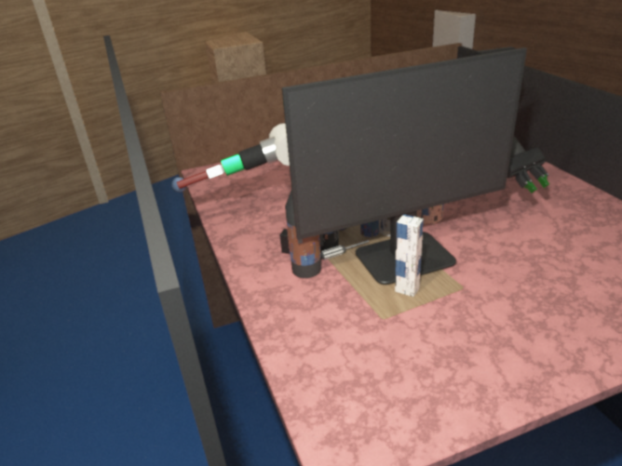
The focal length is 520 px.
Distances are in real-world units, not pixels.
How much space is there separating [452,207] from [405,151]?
43.6cm

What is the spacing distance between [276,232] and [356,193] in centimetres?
37.8

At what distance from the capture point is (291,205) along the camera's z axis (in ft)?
3.882

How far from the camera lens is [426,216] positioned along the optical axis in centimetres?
143.4

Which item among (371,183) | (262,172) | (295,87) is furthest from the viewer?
(262,172)

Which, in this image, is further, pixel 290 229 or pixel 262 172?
pixel 262 172

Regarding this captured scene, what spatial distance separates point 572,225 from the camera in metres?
1.399

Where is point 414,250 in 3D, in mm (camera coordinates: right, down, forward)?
(226, 38, 1120)

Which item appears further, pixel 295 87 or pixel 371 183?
pixel 371 183

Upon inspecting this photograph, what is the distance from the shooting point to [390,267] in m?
1.274

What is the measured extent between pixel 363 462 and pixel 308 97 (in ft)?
2.216

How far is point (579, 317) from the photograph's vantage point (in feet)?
3.590

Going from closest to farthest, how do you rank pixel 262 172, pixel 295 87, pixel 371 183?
pixel 295 87, pixel 371 183, pixel 262 172

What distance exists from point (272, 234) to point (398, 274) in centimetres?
42.9

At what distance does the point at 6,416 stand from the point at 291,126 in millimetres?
1692

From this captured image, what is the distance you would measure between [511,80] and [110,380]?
5.908ft

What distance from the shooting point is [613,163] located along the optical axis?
1.492 meters

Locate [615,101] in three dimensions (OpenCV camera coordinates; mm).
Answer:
(850, -367, 1439)

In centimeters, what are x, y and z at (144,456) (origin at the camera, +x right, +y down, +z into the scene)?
(-56.7, 76.2, 175.3)

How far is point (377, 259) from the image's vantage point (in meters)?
1.308

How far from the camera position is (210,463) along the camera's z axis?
62.3 cm

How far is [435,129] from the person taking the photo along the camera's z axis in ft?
3.790
